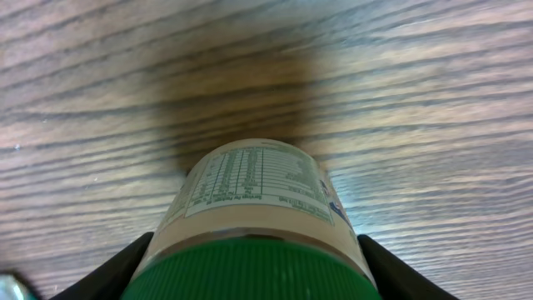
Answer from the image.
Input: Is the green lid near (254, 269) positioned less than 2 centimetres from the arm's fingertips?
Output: no
